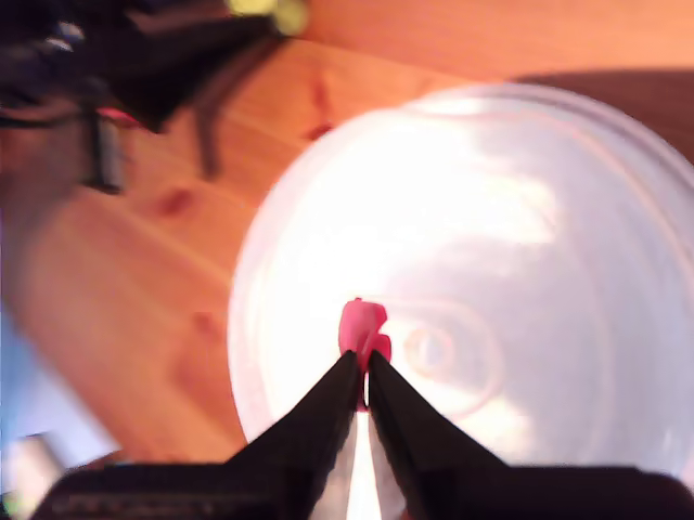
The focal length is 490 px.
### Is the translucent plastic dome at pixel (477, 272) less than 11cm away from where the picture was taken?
no

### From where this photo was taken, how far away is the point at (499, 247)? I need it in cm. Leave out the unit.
19.9

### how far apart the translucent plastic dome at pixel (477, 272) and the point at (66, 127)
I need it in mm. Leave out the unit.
385

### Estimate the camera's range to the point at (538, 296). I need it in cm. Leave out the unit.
19.2

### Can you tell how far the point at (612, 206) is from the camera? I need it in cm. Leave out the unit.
17.0

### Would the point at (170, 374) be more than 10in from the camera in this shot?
yes

